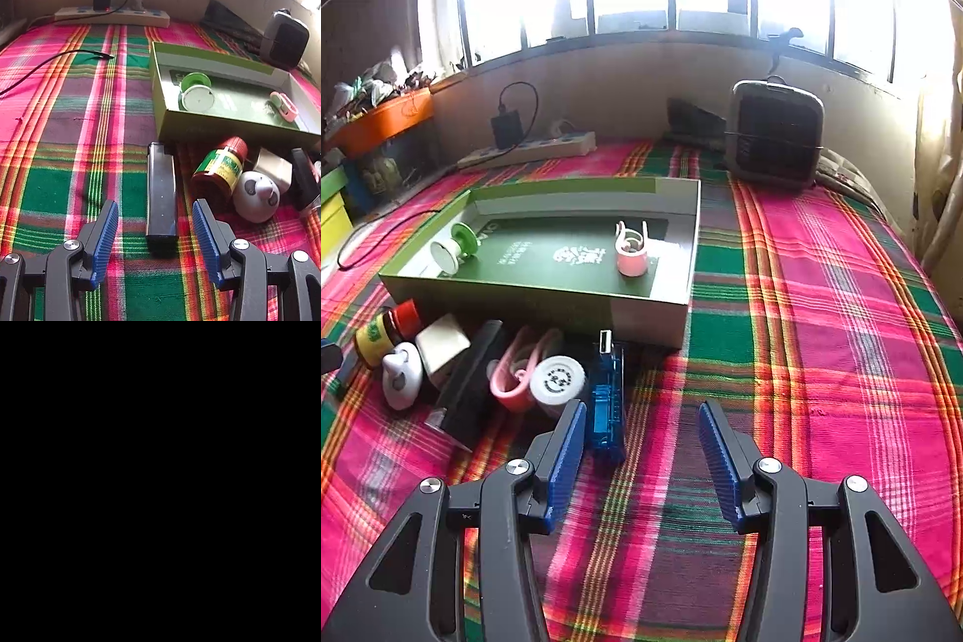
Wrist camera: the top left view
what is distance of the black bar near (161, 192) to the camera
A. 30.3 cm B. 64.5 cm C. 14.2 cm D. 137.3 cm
C.
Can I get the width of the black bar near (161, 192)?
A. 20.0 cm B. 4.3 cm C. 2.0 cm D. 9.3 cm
C.
